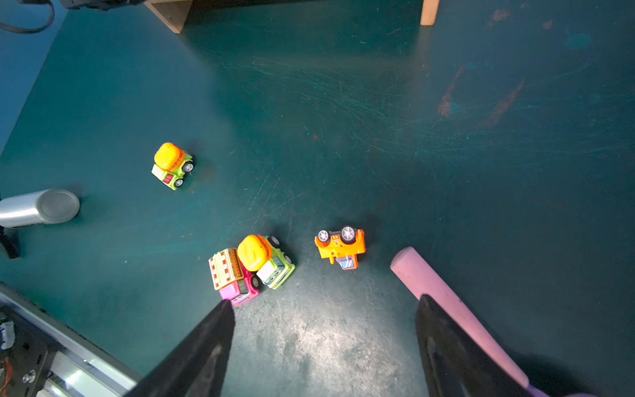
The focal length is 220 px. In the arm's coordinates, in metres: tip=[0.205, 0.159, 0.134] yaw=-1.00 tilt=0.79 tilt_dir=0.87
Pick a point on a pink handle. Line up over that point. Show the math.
Pink handle: pixel (447, 295)
Going straight down, the gripper lands at: (354, 276)
Gap right in the picture ≈ 0.071 m
Gap up in the picture ≈ -0.009 m
Picture right, in the arm's axes = (cos(yaw), sin(yaw)) = (cos(-1.00), sin(-1.00)) = (0.540, -0.841)
Picture up, in the arm's axes = (-sin(yaw), cos(yaw)) = (0.841, 0.540)
Move = gap right × picture right + gap up × picture up = 0.071 × (0.540, -0.841) + (-0.009) × (0.841, 0.540) = (0.031, -0.065) m
New position = tip + move = (0.205, 0.159) + (0.031, -0.065) = (0.236, 0.094) m
Distance to move = √(0.031² + (-0.065)²) = 0.072 m
Lined up already (within 0.02 m)? 0.072 ≥ 0.02, so no
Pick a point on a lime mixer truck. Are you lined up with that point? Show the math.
Lime mixer truck: pixel (266, 257)
Going straight down, the gripper lands at: (354, 276)
Gap right in the picture ≈ -0.077 m
Gap up in the picture ≈ 0.017 m
Picture right, in the arm's axes = (cos(yaw), sin(yaw)) = (cos(-1.00), sin(-1.00)) = (0.540, -0.841)
Picture up, in the arm's axes = (-sin(yaw), cos(yaw)) = (0.841, 0.540)
Move = gap right × picture right + gap up × picture up = -0.077 × (0.540, -0.841) + 0.017 × (0.841, 0.540) = (-0.027, 0.074) m
New position = tip + move = (0.205, 0.159) + (-0.027, 0.074) = (0.178, 0.233) m
Distance to move = √((-0.027)² + 0.074²) = 0.079 m
Lined up (within 0.02 m)? 0.079 ≥ 0.02, so no
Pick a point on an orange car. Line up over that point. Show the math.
Orange car: pixel (340, 246)
Going straight down, the gripper lands at: (354, 276)
Gap right in the picture ≈ -0.008 m
Gap up in the picture ≈ 0.026 m
Picture right, in the arm's axes = (cos(yaw), sin(yaw)) = (cos(-1.00), sin(-1.00)) = (0.540, -0.841)
Picture up, in the arm's axes = (-sin(yaw), cos(yaw)) = (0.841, 0.540)
Move = gap right × picture right + gap up × picture up = -0.008 × (0.540, -0.841) + 0.026 × (0.841, 0.540) = (0.018, 0.021) m
New position = tip + move = (0.205, 0.159) + (0.018, 0.021) = (0.223, 0.180) m
Distance to move = √(0.018² + 0.021²) = 0.028 m
Lined up already (within 0.02 m)? 0.028 ≥ 0.02, so no
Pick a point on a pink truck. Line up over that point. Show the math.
Pink truck: pixel (231, 278)
Going straight down, the gripper lands at: (354, 276)
Gap right in the picture ≈ -0.112 m
Gap up in the picture ≈ -0.001 m
Picture right, in the arm's axes = (cos(yaw), sin(yaw)) = (cos(-1.00), sin(-1.00)) = (0.540, -0.841)
Picture up, in the arm's axes = (-sin(yaw), cos(yaw)) = (0.841, 0.540)
Move = gap right × picture right + gap up × picture up = -0.112 × (0.540, -0.841) + (-0.001) × (0.841, 0.540) = (-0.061, 0.094) m
New position = tip + move = (0.205, 0.159) + (-0.061, 0.094) = (0.144, 0.253) m
Distance to move = √((-0.061)² + 0.094²) = 0.112 m
Lined up already (within 0.02 m)? 0.112 ≥ 0.02, so no
